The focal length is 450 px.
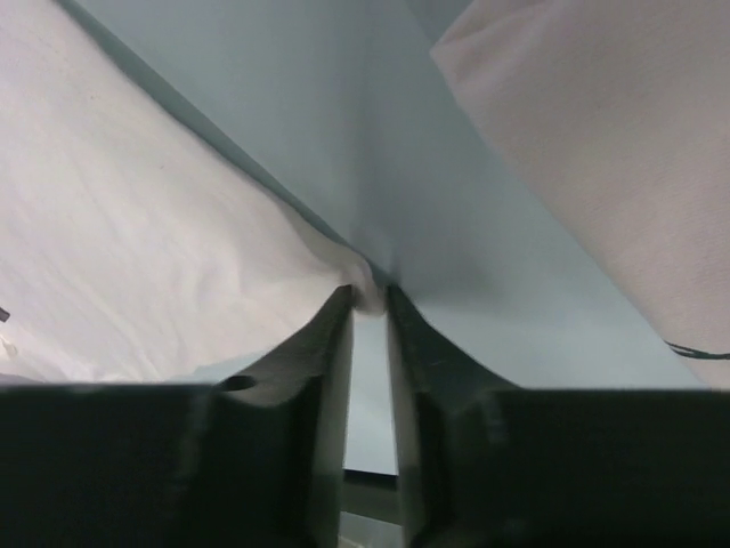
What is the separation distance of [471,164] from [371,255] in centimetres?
4.7

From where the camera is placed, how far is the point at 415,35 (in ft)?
0.287

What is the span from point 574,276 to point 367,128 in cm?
6.8

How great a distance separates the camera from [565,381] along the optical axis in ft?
0.487

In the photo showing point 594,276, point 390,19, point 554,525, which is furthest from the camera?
point 594,276

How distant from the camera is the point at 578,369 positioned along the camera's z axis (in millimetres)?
142

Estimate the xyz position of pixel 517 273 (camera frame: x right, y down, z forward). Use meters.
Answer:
(0.043, -0.003, 0.125)

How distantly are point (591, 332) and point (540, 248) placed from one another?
0.035m

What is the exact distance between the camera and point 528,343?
14.3 centimetres

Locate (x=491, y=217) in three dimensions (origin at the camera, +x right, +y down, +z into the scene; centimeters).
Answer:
(3.3, -1.8, 11.5)

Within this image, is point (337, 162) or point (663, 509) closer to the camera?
point (663, 509)

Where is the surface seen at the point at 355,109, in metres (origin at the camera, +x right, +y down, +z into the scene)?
(-0.002, -0.043, 0.106)

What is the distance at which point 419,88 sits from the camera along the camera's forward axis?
0.315 ft

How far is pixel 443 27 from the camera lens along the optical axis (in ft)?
0.276

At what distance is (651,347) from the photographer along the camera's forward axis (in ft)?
0.415

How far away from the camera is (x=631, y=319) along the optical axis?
12.3 cm

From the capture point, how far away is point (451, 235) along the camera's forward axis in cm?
12.4

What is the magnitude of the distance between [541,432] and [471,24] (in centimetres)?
7.1

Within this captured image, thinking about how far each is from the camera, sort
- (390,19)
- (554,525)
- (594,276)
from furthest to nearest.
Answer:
(594,276) → (390,19) → (554,525)

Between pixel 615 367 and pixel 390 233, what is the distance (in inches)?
3.22

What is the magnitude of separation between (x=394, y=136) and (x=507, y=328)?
0.072 meters

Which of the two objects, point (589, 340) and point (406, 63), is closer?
point (406, 63)
